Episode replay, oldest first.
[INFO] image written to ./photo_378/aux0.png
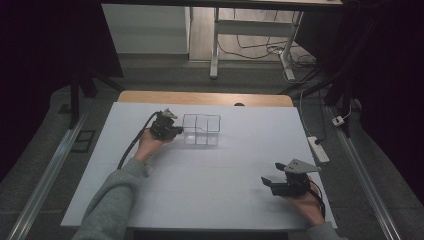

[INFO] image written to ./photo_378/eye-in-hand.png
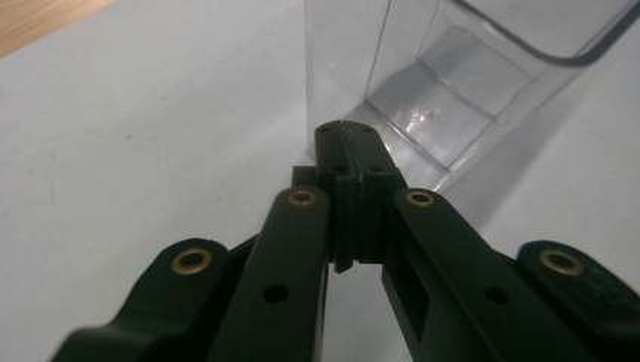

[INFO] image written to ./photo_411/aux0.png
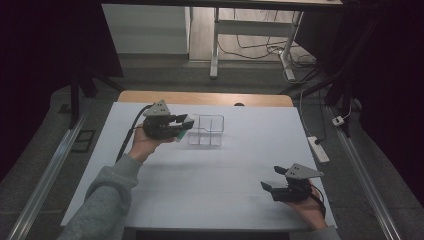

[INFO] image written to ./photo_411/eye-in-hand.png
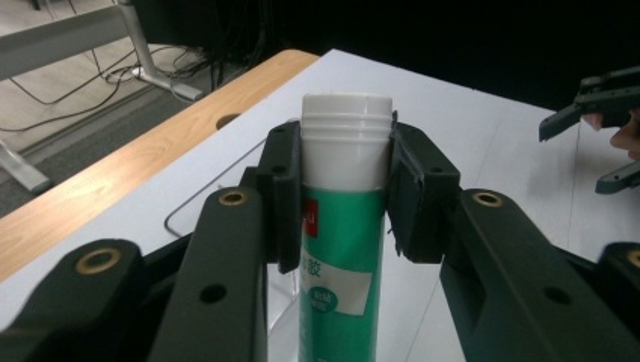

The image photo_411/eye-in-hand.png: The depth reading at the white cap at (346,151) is 96 mm.
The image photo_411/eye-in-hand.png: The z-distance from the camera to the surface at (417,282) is 271 mm.
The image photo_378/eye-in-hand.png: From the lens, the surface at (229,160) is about 151 mm away.
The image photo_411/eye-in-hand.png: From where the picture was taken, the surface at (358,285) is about 103 mm away.
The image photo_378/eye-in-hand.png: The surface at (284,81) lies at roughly 170 mm from the camera.
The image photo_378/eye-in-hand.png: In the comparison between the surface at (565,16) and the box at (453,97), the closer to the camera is the box at (453,97).
